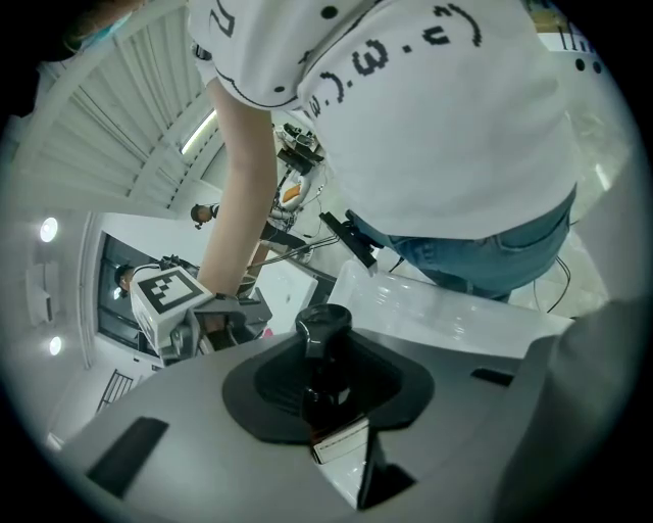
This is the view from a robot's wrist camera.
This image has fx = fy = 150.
- The spot at (197,199) and the spot at (238,328): which one is nearer to the camera?
- The spot at (238,328) sits closer.
- Estimate depth: the spot at (242,318).
- The spot at (242,318) sits about 0.5ft away.
- Guess how far the spot at (193,183) is from the lens.
- The depth is 10.5ft.
- Range to the spot at (181,229)?
- Estimated at 10.5ft.
- From the camera, how far is the spot at (208,180)?
- I'd estimate 11.3ft.
- what is distance between the spot at (197,199) and the spot at (193,183)
- roughly 1.6ft
